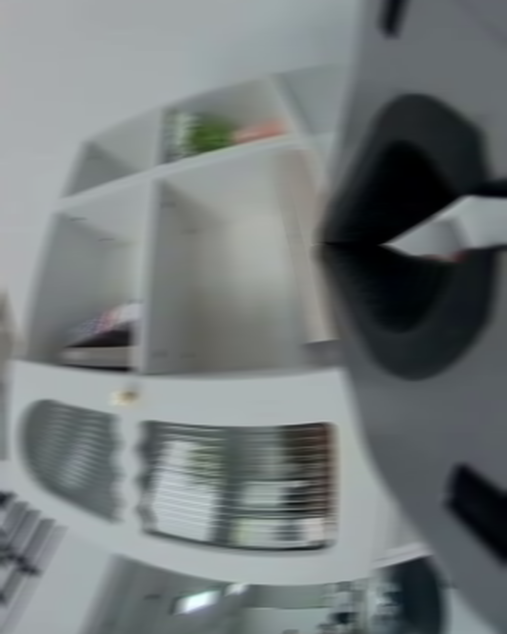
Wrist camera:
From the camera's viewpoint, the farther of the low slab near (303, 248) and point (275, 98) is point (275, 98).
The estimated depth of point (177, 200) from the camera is four hundred seventy-six millimetres.
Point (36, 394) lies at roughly three hundred twenty-three millimetres from the camera.
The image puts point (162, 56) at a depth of four hundred thirty-six millimetres.
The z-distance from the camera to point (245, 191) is four hundred eighty-two millimetres.
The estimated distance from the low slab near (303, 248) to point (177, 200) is three hundred thirty-six millimetres.
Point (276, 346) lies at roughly five hundred forty-four millimetres from the camera.
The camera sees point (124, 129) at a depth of four hundred seventy-three millimetres.
